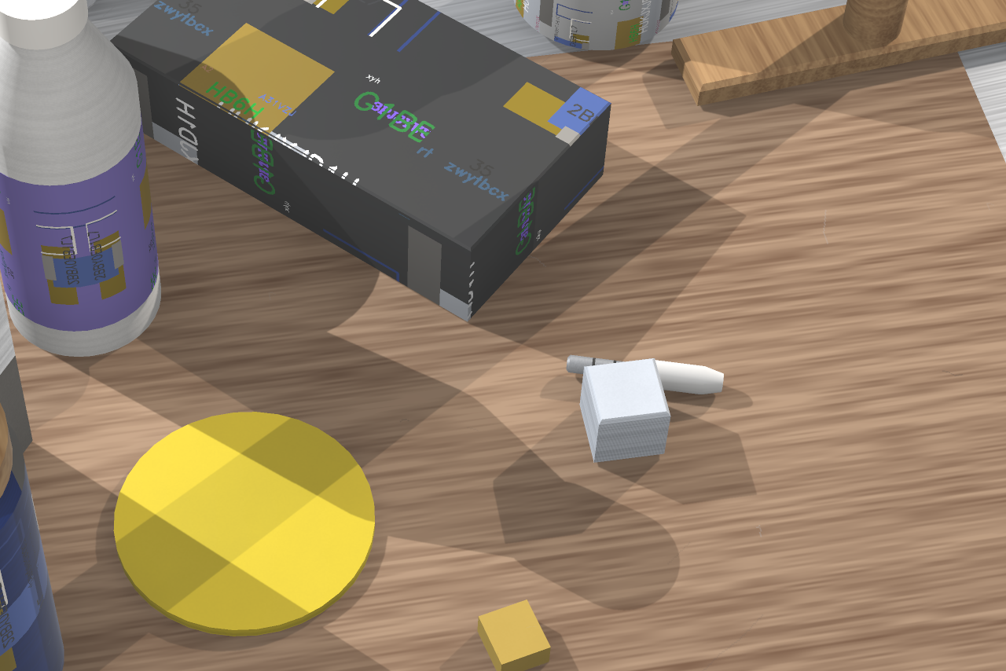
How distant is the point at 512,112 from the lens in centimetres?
86.0

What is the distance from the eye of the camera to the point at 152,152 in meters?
0.896

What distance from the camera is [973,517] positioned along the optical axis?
0.809m

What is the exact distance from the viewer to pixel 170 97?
87.1 cm

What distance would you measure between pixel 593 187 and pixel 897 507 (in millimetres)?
177

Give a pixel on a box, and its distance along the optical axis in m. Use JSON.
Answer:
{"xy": [374, 130], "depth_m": 0.852}

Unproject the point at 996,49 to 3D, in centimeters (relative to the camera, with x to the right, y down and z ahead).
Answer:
(20.1, -11.7, 95.1)

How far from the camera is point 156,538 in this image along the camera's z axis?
78.5cm

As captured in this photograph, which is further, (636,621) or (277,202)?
(277,202)

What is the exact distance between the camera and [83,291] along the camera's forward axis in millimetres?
806

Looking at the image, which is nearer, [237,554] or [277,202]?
[237,554]

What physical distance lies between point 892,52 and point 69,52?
0.353 meters

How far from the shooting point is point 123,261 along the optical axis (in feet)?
2.642

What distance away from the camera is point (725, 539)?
0.799 metres

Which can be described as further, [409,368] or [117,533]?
[409,368]

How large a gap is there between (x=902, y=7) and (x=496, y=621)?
0.316 metres

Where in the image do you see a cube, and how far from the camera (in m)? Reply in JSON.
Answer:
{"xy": [624, 410], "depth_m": 0.799}

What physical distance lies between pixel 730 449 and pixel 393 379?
4.83 inches

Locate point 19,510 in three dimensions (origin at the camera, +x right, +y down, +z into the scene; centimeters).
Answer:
(-13.8, 5.0, 66.6)
